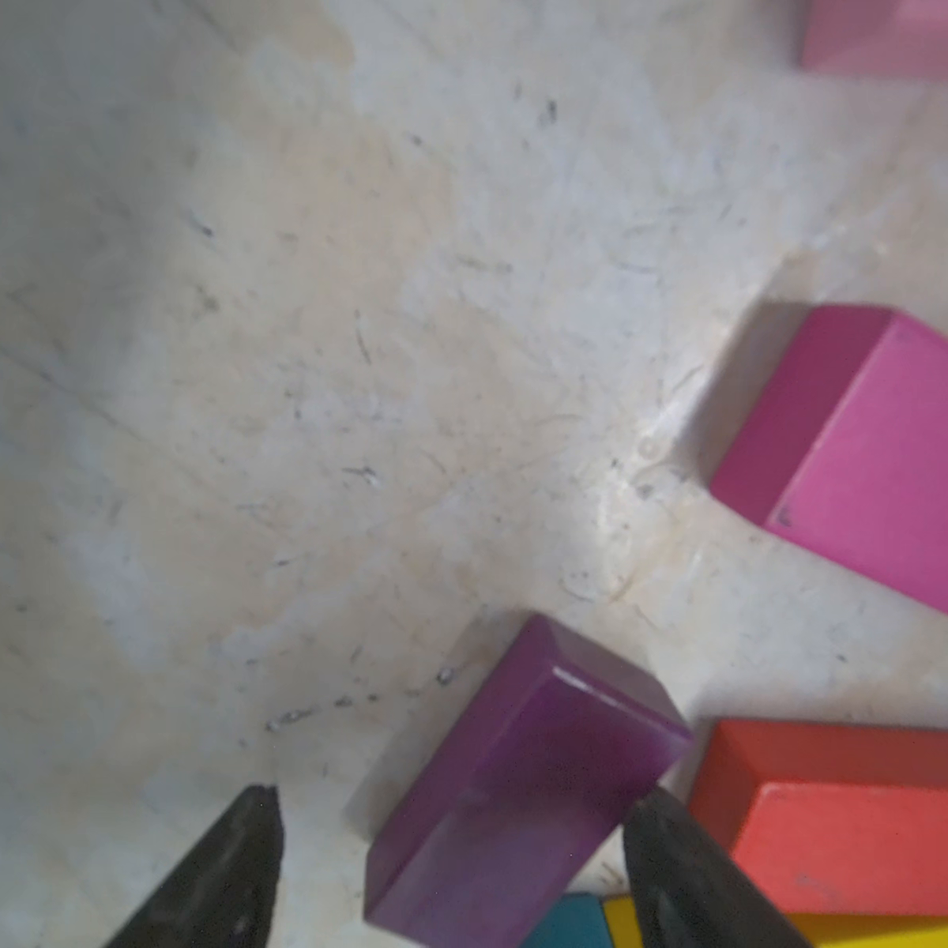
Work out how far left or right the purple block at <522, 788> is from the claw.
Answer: right 0.5 in
